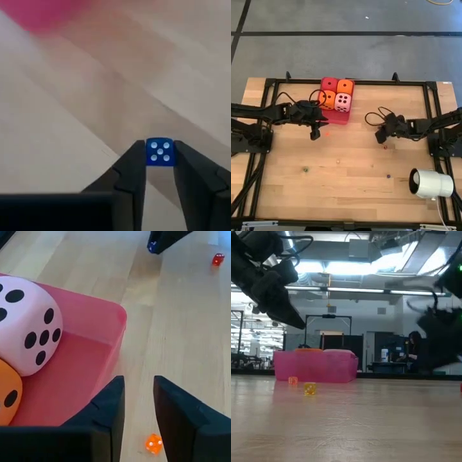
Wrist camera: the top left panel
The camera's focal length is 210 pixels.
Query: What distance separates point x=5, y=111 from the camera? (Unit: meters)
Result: ~0.185 m
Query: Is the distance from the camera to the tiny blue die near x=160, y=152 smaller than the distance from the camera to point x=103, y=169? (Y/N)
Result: Y
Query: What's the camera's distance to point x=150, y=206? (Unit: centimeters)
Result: ~12.4 cm
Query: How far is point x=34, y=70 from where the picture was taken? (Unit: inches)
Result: ~7.6 in
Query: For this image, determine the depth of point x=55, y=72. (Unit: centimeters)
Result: ~18.5 cm
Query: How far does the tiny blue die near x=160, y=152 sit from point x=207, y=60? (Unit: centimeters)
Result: ~9.3 cm
